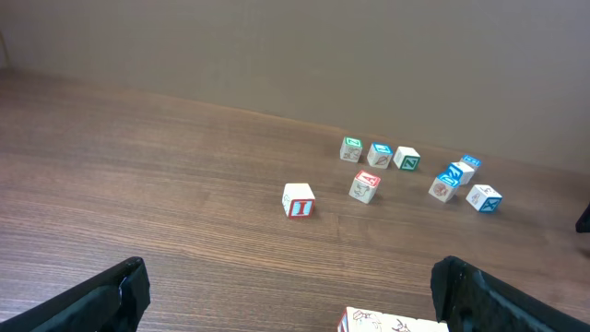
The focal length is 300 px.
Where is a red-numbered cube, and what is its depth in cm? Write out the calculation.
Position in the image: (298, 196)
Edges: (298, 183), (298, 217)
Apparent size = 217 - 183 = 34 px
Real size ≈ 4.0 cm
Depth = focal length · real size / apparent size = 300 · 4.0 / 34 = 35.3 cm
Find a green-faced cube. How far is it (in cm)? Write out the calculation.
Position in the image: (407, 160)
Edges: (394, 158), (419, 158)
Apparent size = 419 - 394 = 25 px
Real size ≈ 4.2 cm
Depth = focal length · real size / apparent size = 300 · 4.2 / 25 = 50.4 cm
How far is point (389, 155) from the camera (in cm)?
50.2
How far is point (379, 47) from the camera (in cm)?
54.5
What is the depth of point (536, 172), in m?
0.624
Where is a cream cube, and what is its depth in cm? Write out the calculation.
Position in the image: (365, 183)
Edges: (358, 199), (370, 174)
Apparent size = √((370 - 358)² + (199 - 174)²) = 28 px
Real size ≈ 3.8 cm
Depth = focal length · real size / apparent size = 300 · 3.8 / 28 = 40.7 cm
